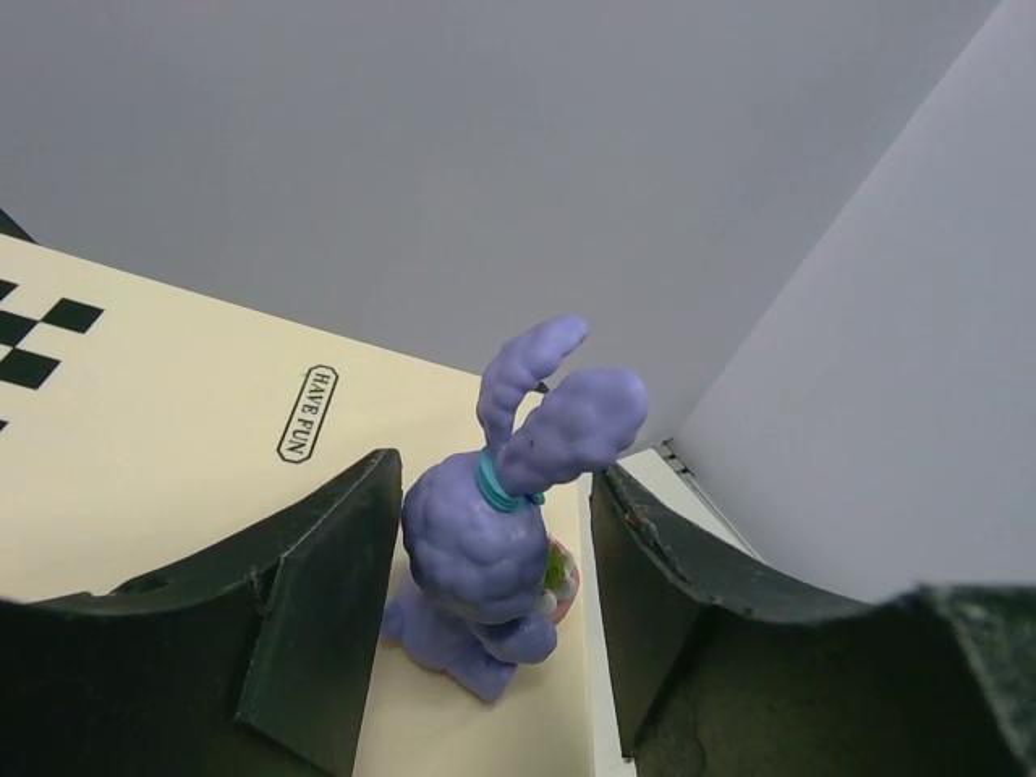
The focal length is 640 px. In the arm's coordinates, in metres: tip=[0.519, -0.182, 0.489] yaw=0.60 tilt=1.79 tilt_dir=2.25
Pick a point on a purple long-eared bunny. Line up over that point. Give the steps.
Purple long-eared bunny: pixel (465, 615)
Going straight down, the gripper lands at: (445, 568)
Offset right in the picture: about -0.002 m
Offset up in the picture: about -0.034 m
Picture right, in the arm's axes = (cos(yaw), sin(yaw)) = (cos(0.60), sin(0.60)) = (0.825, 0.565)
Picture up, in the arm's axes = (-sin(yaw), cos(yaw)) = (-0.565, 0.825)
Move = offset right * picture right + offset up * picture up = -0.002 * (0.825, 0.565) + (-0.034) * (-0.565, 0.825) = (0.018, -0.029) m
New position = tip + move = (0.519, -0.182) + (0.018, -0.029) = (0.537, -0.211) m
Length of the move = sqrt(0.018^2 + (-0.029)^2) = 0.034 m
Lined up before the move (within 0.02 m)? 0.034 >= 0.02, so no
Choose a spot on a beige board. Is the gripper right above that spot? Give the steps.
Beige board: pixel (141, 457)
Going straight down, the gripper lands at: (445, 568)
Offset right in the picture: about -0.084 m
Offset up in the picture: about 0.012 m
Picture right, in the arm's axes = (cos(yaw), sin(yaw)) = (cos(0.60), sin(0.60)) = (0.825, 0.565)
Picture up, in the arm's axes = (-sin(yaw), cos(yaw)) = (-0.565, 0.825)
Move = offset right * picture right + offset up * picture up = -0.084 * (0.825, 0.565) + 0.012 * (-0.565, 0.825) = (-0.076, -0.038) m
New position = tip + move = (0.519, -0.182) + (-0.076, -0.038) = (0.443, -0.220) m
Length of the move = sqrt((-0.076)^2 + (-0.038)^2) = 0.085 m
Lined up (within 0.02 m)? 0.085 >= 0.02, so no
